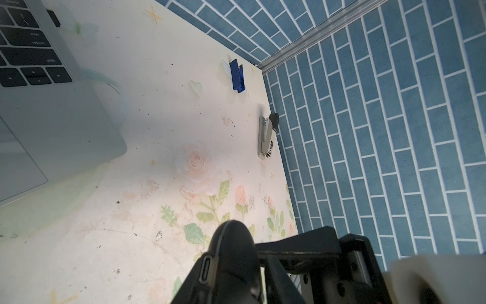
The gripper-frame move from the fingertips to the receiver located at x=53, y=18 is 8.7 in left, 5.6 in up and 7.7 in forward.
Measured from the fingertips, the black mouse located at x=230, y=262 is 0.4 in away.
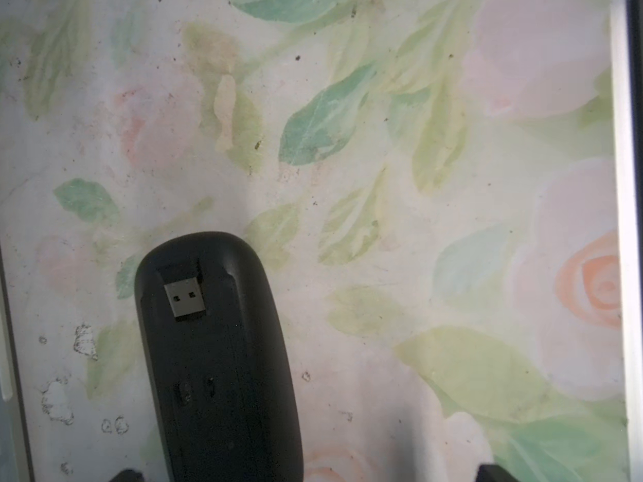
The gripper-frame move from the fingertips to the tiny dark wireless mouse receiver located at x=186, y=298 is 1.8 in left, 1.0 in up and 1.8 in forward.
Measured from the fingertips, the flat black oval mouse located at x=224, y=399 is 1.7 in away.
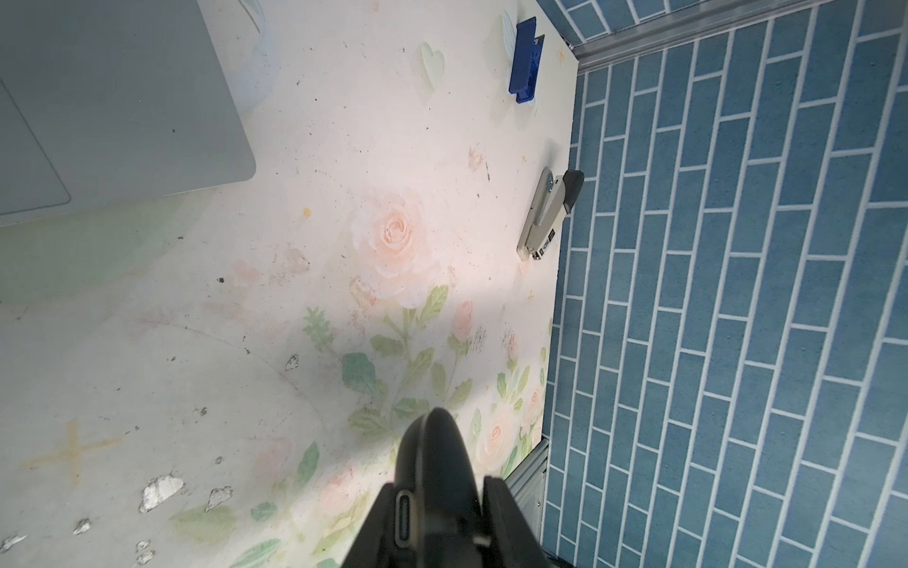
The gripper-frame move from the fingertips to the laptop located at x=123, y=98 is 6.1 in left, 4.0 in up and 4.6 in forward.
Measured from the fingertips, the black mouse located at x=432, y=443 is 0.7 in away.
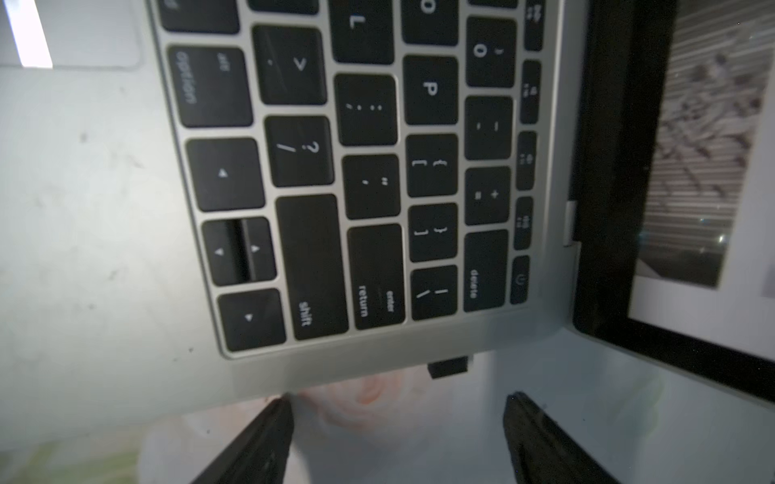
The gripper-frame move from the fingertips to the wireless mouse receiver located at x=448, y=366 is 0.9 in right, 0.0 in up and 0.6 in forward.
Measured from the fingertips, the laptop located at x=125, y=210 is 3.7 in away.
